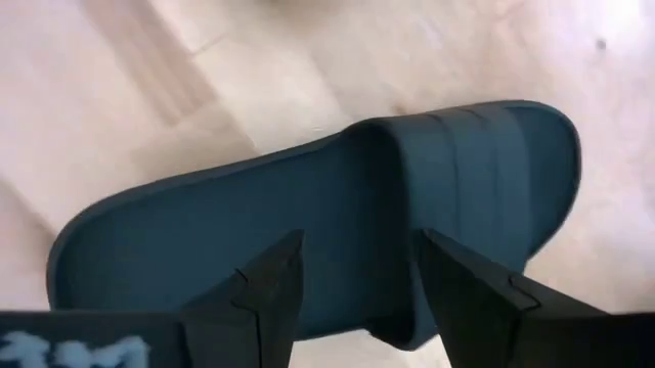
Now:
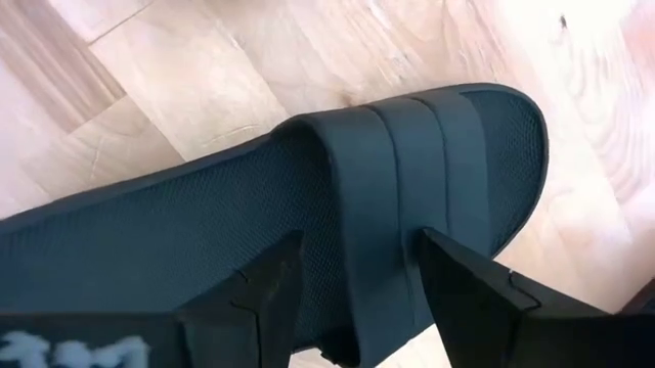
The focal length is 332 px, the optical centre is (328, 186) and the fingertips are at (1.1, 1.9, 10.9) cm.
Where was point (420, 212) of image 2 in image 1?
[474, 212]
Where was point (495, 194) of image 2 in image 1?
[535, 199]
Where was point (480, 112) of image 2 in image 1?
[522, 127]
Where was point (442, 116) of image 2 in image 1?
[492, 127]
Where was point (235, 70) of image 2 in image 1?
[307, 80]
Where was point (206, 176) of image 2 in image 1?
[281, 168]
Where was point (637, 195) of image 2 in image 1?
out of view
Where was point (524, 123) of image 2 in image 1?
[560, 138]
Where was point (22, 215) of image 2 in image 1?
[124, 193]
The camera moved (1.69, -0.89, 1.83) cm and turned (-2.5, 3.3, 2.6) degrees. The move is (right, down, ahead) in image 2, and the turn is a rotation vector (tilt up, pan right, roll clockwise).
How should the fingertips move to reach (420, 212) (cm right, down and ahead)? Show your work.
In image 1: (474, 212)
Lens distortion: small
Without the rotation = (474, 212) rotated by (2.5, -3.3, -2.6) degrees = (452, 191)
Shift in x = 452 - 420 = 32 px
Pixels from centre = 452 - 328 = 124 px
Depth = (focal length * move right - pixels from centre * move ahead) / shift = (332 * 1.69 - 124 * 1.83) / 32 = (561.08 - 226.92) / 32 = 334.16 / 32 = 10.4 cm
Right of the camera = (x - centre x) * depth / focal length = (420 - 328) * 10.4 / 332 = 2.9 cm
Down from the camera = (y - centre y) * depth / focal length = (212 - 186) * 10.4 / 332 = 0.8 cm
Offset = (right, down, depth) - fingertips = (2.9, 0.8, 10.4) - (1.1, 1.9, 10.9) = (1.8, -1.1, -0.5) cm
Between the fingers? maybe
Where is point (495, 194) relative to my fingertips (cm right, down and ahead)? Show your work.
In image 1: (535, 199)
Lens distortion: small
Without the rotation = (535, 199) rotated by (2.5, -3.3, -2.6) degrees = (509, 176)
Shift in y = 176 - 194 = -18 px
Pixels from centre = 176 - 186 = -10 px
Depth = (focal length * move down - pixels from centre * move ahead) / shift = (332 * (-0.89) - (-10) * 1.83) / (-18) = (-295.48 - (-18.3)) / (-18) = -277.18 / (-18) = 15.4 cm
Right of the camera = (x - centre x) * depth / focal length = (495 - 328) * 15.4 / 332 = 7.7 cm
Down from the camera = (y - centre y) * depth / focal length = (194 - 186) * 15.4 / 332 = 0.4 cm
Offset = (right, down, depth) - fingertips = (7.7, 0.4, 15.4) - (1.1, 1.9, 10.9) = (6.6, -1.5, 4.5) cm
Between the fingers? no
